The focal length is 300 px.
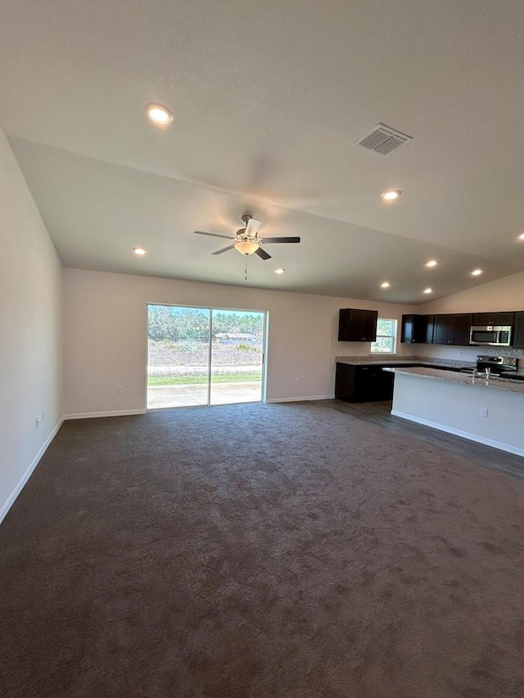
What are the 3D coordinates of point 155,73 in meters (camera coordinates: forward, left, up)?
(1.69, 0.60, 1.54)

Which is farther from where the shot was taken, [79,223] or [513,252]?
[513,252]

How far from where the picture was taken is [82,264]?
15.4 ft

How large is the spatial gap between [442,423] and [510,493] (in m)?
2.08

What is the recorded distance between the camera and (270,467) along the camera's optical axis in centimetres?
333

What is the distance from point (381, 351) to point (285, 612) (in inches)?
284

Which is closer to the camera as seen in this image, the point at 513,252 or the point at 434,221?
the point at 434,221

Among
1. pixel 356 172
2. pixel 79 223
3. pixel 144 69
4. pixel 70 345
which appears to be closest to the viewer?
pixel 144 69

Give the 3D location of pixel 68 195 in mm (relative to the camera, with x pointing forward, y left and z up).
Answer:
(2972, 1915, 1517)

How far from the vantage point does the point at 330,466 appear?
339 cm

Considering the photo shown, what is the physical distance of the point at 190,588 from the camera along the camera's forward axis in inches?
67.4

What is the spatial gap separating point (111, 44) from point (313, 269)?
4073mm

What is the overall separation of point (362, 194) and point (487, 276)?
498 cm

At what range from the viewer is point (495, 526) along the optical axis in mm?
2367

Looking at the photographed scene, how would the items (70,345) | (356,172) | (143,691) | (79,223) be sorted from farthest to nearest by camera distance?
(70,345) → (79,223) → (356,172) → (143,691)

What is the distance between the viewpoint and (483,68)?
5.50 ft

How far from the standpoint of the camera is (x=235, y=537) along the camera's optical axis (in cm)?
216

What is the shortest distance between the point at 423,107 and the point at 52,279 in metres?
4.35

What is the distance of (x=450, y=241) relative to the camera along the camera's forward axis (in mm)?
4319

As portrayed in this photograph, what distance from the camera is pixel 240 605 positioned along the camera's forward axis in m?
1.61

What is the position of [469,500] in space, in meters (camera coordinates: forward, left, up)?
(2.75, -1.91, -1.40)

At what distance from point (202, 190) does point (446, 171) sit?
87.1 inches

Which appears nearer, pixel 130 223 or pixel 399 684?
pixel 399 684
